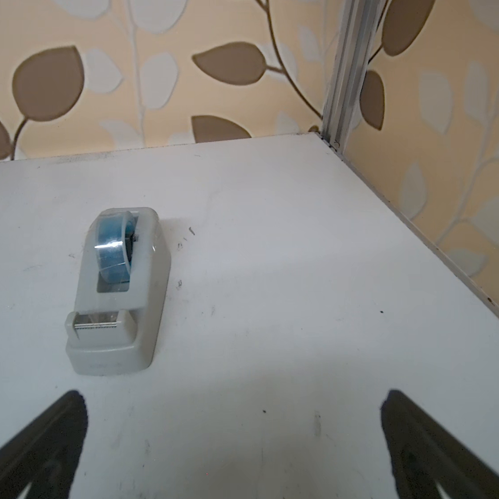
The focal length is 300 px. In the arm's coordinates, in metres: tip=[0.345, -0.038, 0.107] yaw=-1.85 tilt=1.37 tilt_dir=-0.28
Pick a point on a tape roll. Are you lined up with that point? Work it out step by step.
Tape roll: at (114, 230)
Where the gripper would land, going straight down: (227, 498)
Error right in the picture ~ -0.080 m
Error up in the picture ~ 0.122 m
Picture right, in the arm's axes = (cos(yaw), sin(yaw)) = (cos(-1.85), sin(-1.85)) = (-0.276, -0.961)
Picture up, in the arm's axes = (-sin(yaw), cos(yaw)) = (0.961, -0.276)
Move = error right * picture right + error up * picture up = -0.080 * (-0.276, -0.961) + 0.122 * (0.961, -0.276) = (0.139, 0.043) m
Target = tip + move = (0.345, -0.038) + (0.139, 0.043) = (0.484, 0.005) m
Distance to move = sqrt(0.139**2 + 0.043**2) = 0.145 m
Lined up (within 0.02 m)? 0.145 >= 0.02, so no
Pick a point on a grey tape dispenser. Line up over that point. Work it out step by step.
Grey tape dispenser: at (114, 319)
Where the gripper would land, going straight down: (227, 498)
Error right in the picture ~ -0.069 m
Error up in the picture ~ 0.071 m
Picture right, in the arm's axes = (cos(yaw), sin(yaw)) = (cos(-1.85), sin(-1.85)) = (-0.276, -0.961)
Picture up, in the arm's axes = (-sin(yaw), cos(yaw)) = (0.961, -0.276)
Move = error right * picture right + error up * picture up = -0.069 * (-0.276, -0.961) + 0.071 * (0.961, -0.276) = (0.087, 0.047) m
Target = tip + move = (0.345, -0.038) + (0.087, 0.047) = (0.432, 0.009) m
Distance to move = sqrt(0.087**2 + 0.047**2) = 0.099 m
Already lined up (within 0.02 m)? 0.099 >= 0.02, so no
